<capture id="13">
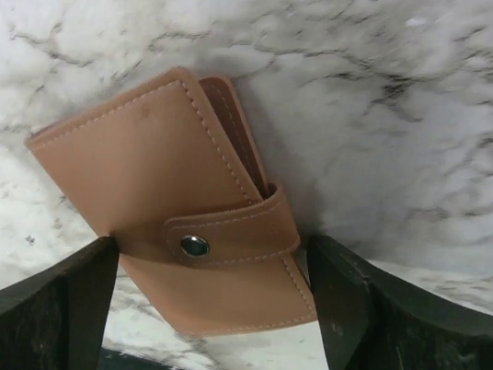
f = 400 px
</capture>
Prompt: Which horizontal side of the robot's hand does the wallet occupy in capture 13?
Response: left

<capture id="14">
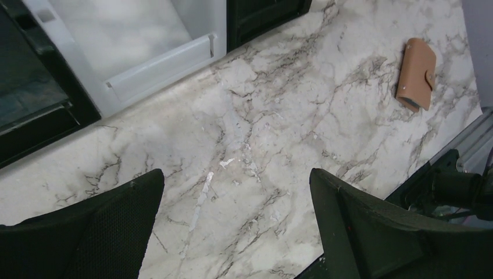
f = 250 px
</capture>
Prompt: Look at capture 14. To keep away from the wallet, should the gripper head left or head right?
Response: left

